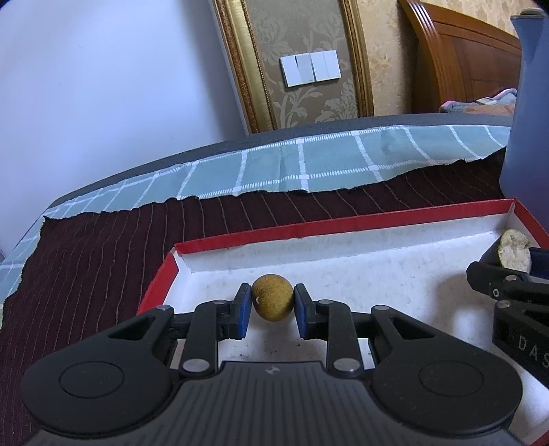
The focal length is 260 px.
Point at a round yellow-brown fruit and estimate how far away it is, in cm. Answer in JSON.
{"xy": [272, 297], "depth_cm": 14.0}
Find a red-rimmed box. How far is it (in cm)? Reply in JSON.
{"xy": [240, 237], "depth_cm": 19.9}
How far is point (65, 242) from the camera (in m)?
0.335
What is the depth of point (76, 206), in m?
0.460
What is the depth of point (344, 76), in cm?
65.8
